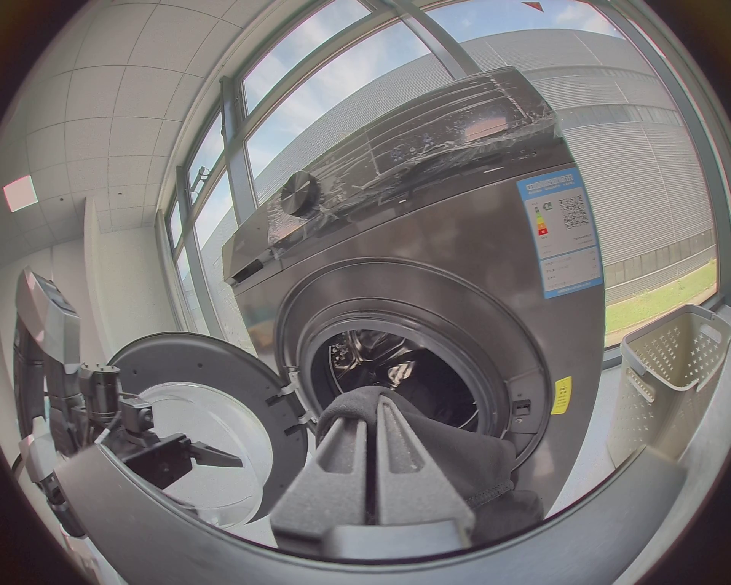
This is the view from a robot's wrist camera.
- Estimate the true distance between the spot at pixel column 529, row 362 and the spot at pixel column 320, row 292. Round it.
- 27 cm
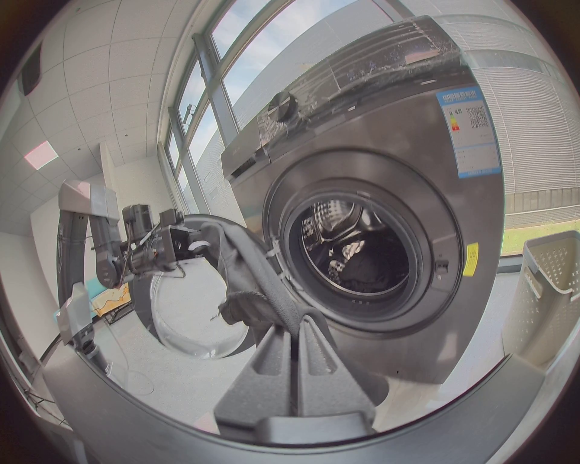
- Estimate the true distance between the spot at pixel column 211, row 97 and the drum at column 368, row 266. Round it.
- 179 cm
